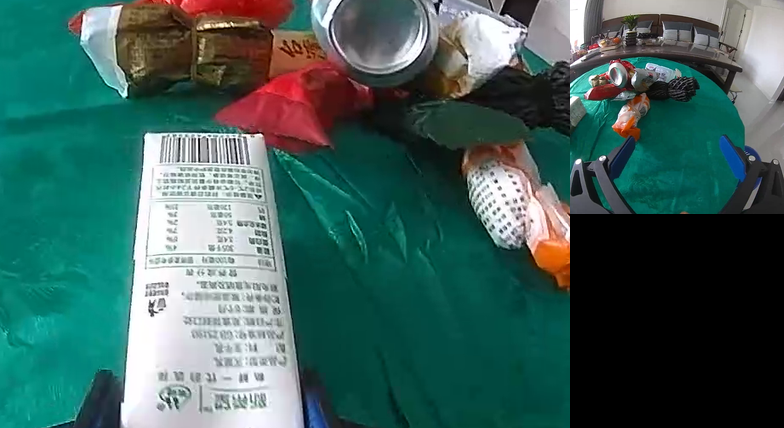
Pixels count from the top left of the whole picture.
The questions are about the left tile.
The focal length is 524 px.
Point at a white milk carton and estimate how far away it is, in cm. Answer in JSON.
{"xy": [210, 304], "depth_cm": 12.1}
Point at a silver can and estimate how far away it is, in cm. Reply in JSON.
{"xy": [376, 19], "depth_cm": 21.7}
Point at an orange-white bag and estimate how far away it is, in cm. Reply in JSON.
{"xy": [525, 210], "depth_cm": 20.4}
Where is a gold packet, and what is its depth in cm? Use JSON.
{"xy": [182, 49], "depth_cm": 23.2}
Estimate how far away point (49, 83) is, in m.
0.255
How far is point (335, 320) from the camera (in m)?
0.181
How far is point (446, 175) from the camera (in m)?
0.250
